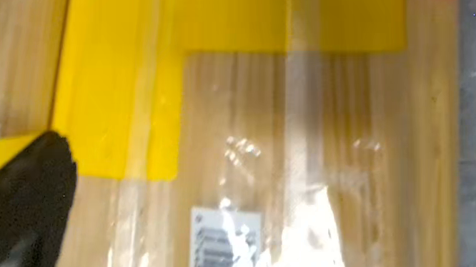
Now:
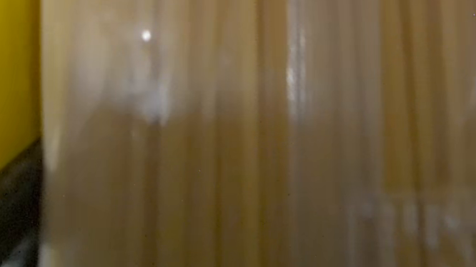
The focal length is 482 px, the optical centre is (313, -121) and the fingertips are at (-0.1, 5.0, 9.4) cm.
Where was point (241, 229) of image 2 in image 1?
[265, 182]
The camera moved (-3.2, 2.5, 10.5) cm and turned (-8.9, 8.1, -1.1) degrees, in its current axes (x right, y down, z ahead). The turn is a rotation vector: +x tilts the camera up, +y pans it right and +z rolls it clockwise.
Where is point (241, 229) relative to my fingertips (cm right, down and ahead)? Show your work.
Same point in image 1: (265, 182)
Lens distortion: small, but non-square pixels can throw off triangulation
Depth: about 6.6 cm
Right of the camera: about -1.0 cm
Down from the camera: about 4.5 cm
From the fingertips = (right, down, depth) - fingertips = (-1.0, 4.5, 6.6) - (-0.1, 5.0, 9.4) = (-0.9, -0.5, -2.8) cm
Between the fingers? maybe
